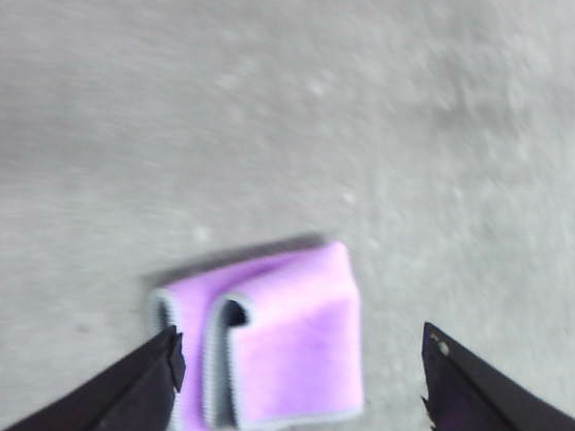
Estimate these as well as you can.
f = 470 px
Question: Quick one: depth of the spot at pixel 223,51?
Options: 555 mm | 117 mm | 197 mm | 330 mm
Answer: 330 mm

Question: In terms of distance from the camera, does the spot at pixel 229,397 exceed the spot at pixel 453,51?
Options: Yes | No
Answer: No

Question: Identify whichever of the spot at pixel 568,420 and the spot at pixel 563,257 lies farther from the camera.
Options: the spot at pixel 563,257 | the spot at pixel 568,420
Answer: the spot at pixel 563,257

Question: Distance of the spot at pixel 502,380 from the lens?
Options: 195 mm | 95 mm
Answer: 95 mm

